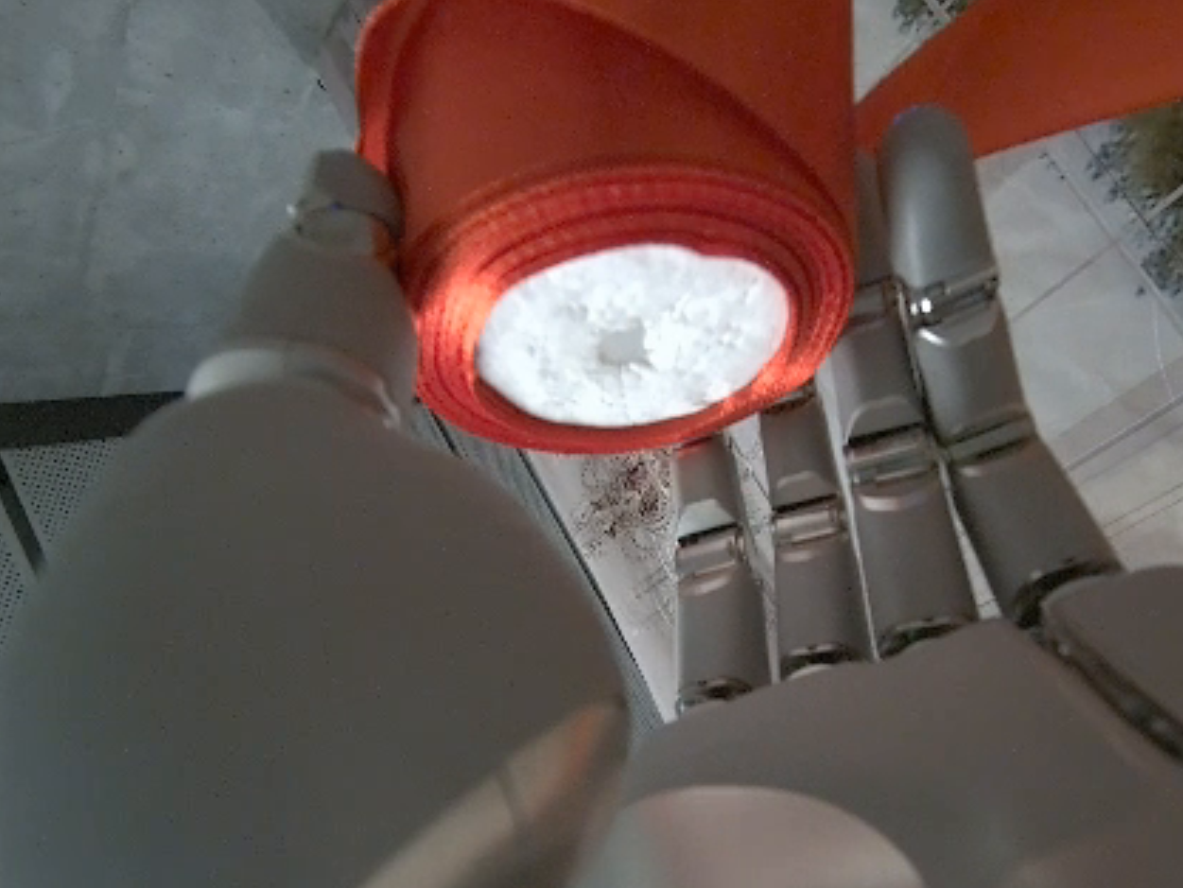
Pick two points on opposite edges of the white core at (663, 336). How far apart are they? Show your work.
Physical span ≈ 4.7 cm
Edges: (480, 336), (781, 336)
Apparent span = 781 − 480 = 301 px
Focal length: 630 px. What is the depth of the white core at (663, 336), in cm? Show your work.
Depth = focal length × physical span / apparent span = 630 × 4.7 / 301 = 9.8 cm
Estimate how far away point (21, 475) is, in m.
0.983
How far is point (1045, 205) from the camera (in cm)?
42.2
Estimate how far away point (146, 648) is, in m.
0.046
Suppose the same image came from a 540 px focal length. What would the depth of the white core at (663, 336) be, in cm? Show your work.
Depth = focal length × physical span / apparent span = 540 × 4.7 / 301 = 8.4 cm
